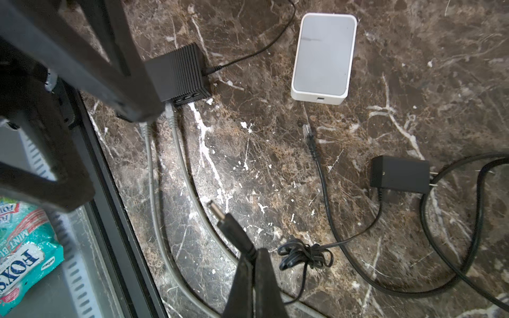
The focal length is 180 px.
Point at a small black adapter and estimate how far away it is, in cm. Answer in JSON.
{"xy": [396, 173], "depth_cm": 20.1}
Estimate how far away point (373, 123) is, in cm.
23.2
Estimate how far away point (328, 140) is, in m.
0.237
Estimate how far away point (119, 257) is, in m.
0.265
